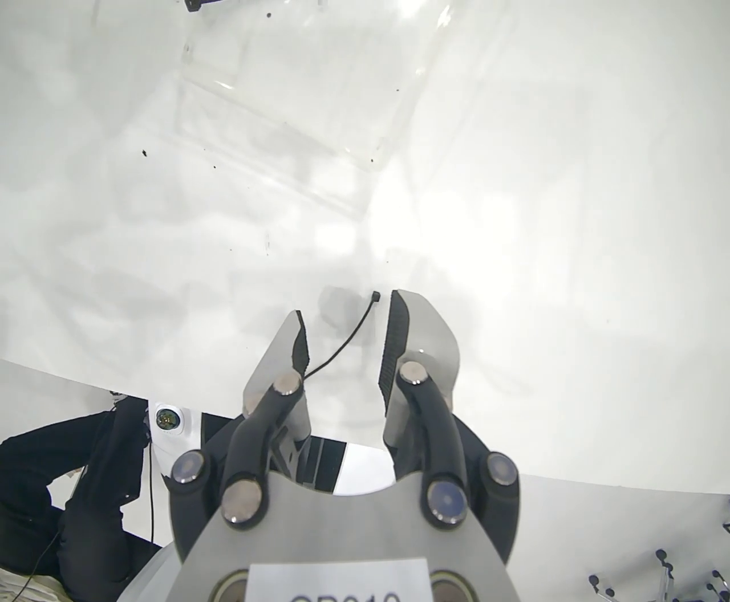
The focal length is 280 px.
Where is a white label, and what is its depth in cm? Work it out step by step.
Location: (378, 580)
Edges: (248, 580), (429, 580)
Apparent span = 429 - 248 = 181 px
Physical span ≈ 3.3 cm
Distance from the camera = focal length × physical span / apparent span = 280 × 3.3 / 181 = 5.1 cm
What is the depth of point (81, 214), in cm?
13.7
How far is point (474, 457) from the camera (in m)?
0.071
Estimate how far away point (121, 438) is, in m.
0.660
